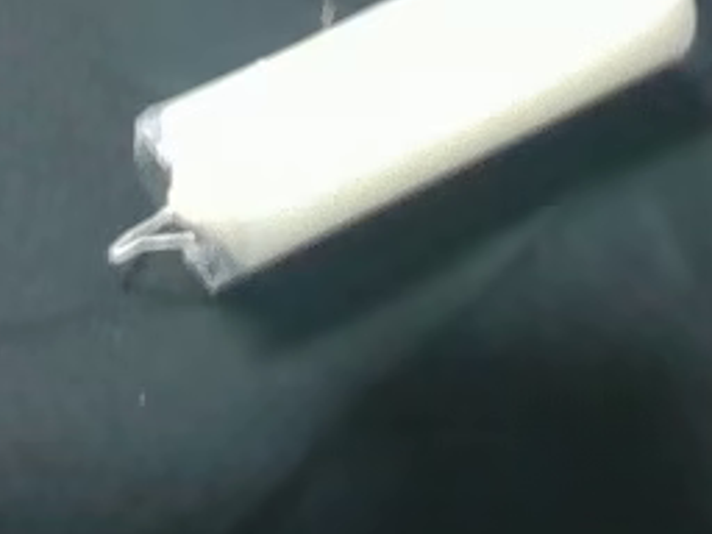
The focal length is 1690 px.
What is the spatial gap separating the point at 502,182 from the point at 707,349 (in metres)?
0.08

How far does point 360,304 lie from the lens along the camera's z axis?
1.533 feet

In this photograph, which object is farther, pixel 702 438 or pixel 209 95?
pixel 209 95

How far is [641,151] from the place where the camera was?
1.612 ft

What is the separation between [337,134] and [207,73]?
0.09 metres

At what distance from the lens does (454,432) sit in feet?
1.43

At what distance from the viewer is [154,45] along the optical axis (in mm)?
543

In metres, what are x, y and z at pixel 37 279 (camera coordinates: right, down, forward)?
(-0.089, 0.004, 0.486)

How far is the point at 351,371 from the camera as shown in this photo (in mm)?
453

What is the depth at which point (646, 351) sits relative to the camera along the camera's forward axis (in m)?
0.45

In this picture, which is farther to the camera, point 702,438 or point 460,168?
point 460,168

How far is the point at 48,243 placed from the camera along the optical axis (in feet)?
1.62

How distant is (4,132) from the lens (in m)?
0.53

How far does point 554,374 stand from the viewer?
17.52 inches

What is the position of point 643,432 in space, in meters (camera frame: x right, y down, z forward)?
(0.074, 0.043, 0.430)

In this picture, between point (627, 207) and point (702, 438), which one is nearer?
point (702, 438)

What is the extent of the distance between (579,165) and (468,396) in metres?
0.09

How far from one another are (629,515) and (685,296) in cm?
7.1

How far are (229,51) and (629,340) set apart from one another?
0.548 feet

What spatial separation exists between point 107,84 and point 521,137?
0.13 meters

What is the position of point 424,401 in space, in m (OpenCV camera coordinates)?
(0.018, 0.035, 0.444)
